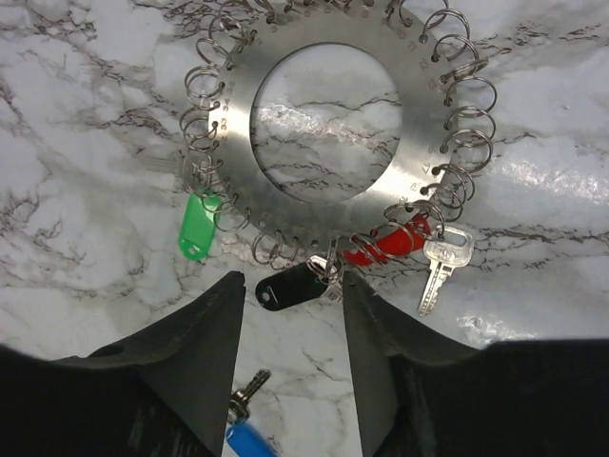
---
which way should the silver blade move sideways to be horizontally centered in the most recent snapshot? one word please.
left
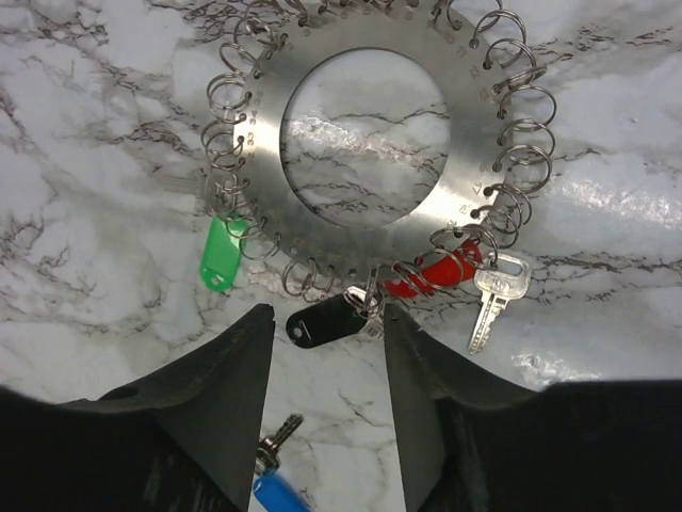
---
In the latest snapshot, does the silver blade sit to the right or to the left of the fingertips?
right
